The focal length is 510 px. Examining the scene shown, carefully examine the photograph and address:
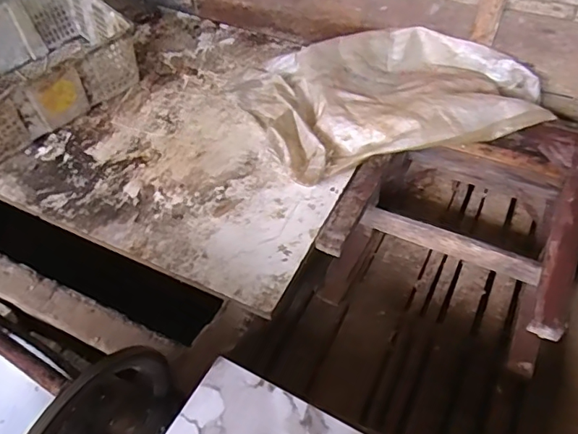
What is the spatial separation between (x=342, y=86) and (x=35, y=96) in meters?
0.705

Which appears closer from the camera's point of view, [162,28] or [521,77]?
[521,77]

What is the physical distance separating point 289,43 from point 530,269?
898mm

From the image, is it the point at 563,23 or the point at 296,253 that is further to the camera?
the point at 563,23

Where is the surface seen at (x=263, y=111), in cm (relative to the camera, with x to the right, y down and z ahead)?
(-6.2, -26.2, 128.4)

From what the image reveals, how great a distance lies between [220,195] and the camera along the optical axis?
1.136 m

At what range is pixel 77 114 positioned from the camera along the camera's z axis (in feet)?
4.315

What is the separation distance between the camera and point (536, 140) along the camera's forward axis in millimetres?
1115

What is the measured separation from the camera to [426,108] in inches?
42.65

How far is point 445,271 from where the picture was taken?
117.4cm

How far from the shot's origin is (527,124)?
1101 mm

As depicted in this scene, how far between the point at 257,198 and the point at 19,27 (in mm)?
849

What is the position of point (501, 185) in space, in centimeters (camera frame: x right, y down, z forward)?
(53.3, -8.0, 124.6)

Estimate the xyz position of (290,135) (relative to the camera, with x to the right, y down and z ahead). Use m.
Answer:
(0.004, -0.192, 1.200)

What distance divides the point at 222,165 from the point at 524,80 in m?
0.768

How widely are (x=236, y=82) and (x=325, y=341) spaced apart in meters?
0.706

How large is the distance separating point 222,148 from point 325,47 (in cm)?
36.6

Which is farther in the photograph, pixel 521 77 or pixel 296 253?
pixel 521 77

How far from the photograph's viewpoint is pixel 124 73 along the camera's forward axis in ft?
4.373

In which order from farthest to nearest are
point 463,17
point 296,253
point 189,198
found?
point 463,17, point 189,198, point 296,253

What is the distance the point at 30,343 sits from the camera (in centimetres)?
64.8

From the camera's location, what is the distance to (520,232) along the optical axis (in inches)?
47.54

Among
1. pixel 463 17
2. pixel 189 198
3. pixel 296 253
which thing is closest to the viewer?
pixel 296 253
